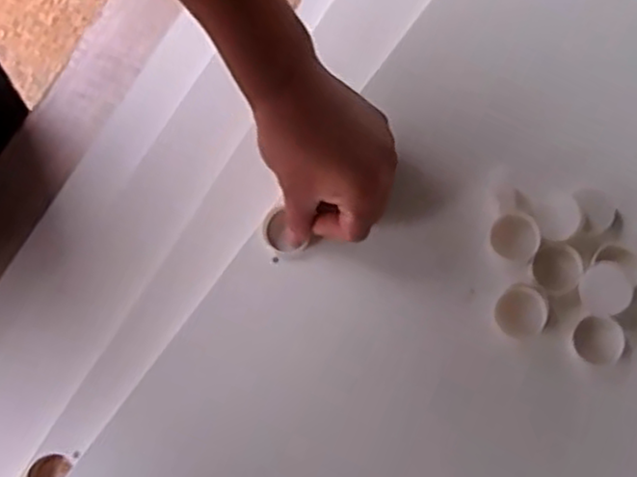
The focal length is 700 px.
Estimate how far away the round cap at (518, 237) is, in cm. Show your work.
Opposite edges: (488, 237), (541, 237)
Real span ≈ 3.8 cm
Span in the image = 541 − 488 = 53 px
Distance = focal length × real span / span in the image = 700 × 3.8 / 53 = 50.2 cm
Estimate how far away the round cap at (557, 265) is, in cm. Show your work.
Opposite edges: (557, 242), (557, 296)
Real span ≈ 3.9 cm
Span in the image = 296 − 242 = 54 px
Distance = focal length × real span / span in the image = 700 × 3.9 / 54 = 50.6 cm
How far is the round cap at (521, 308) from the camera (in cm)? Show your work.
Opposite edges: (520, 283), (520, 339)
Real span ≈ 3.9 cm
Span in the image = 339 − 283 = 56 px
Distance = focal length × real span / span in the image = 700 × 3.9 / 56 = 48.8 cm
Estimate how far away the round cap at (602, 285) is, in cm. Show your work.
Opposite edges: (578, 288), (634, 288)
Real span ≈ 4.0 cm
Span in the image = 634 − 578 = 56 px
Distance = focal length × real span / span in the image = 700 × 4.0 / 56 = 50.0 cm
